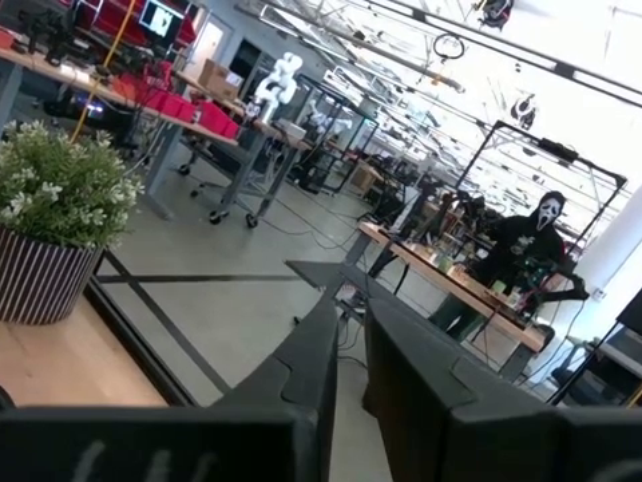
The real-world distance between pixel (634,234) and pixel (242,113) is approximately 3.96 m.
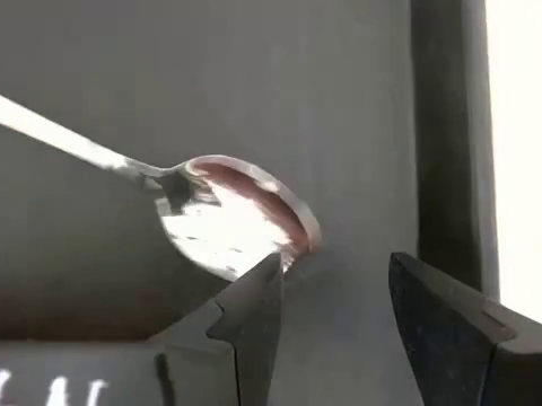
The real-world distance between pixel (49,151) and pixel (456,376) is approximately 0.13 m.
